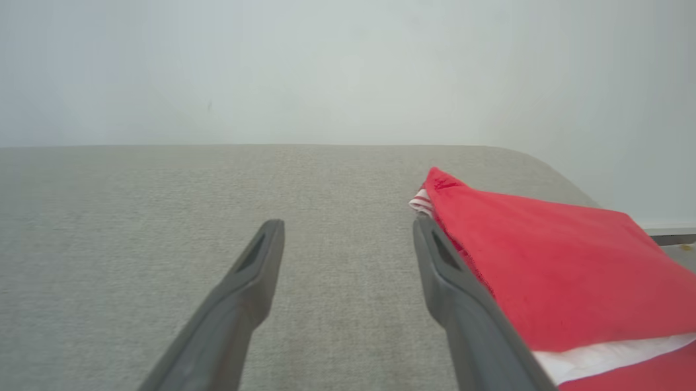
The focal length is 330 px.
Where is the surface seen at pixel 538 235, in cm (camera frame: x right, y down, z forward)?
(13.0, 2.7, 21.3)

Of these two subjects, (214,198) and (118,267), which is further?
(214,198)

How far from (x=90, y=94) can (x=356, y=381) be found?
0.598 m

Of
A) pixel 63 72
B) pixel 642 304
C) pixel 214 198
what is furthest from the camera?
pixel 63 72

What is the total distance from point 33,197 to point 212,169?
0.476 feet

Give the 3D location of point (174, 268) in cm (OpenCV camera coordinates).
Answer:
(-11.4, 4.8, 21.4)

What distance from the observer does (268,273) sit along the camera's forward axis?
0.091 m

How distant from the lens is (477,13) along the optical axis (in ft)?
1.630

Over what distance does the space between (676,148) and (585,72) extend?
12.23 inches

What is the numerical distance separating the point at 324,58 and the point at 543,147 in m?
0.442

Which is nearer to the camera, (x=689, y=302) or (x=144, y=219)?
(x=689, y=302)

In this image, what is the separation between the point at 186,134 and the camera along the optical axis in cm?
56.3

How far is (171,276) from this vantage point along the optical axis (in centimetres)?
20.8

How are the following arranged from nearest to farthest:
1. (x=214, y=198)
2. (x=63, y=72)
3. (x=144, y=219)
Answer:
(x=144, y=219) → (x=214, y=198) → (x=63, y=72)

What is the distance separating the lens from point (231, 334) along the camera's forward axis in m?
0.070

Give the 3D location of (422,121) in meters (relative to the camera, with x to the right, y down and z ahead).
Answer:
(0.131, -0.129, 0.577)

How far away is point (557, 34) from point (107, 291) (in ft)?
2.166

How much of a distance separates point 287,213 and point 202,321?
0.659ft

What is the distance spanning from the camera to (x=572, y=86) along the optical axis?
1.839 feet

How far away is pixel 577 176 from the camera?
0.652 meters

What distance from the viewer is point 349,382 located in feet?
0.520

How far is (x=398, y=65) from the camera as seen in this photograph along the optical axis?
52.8 centimetres
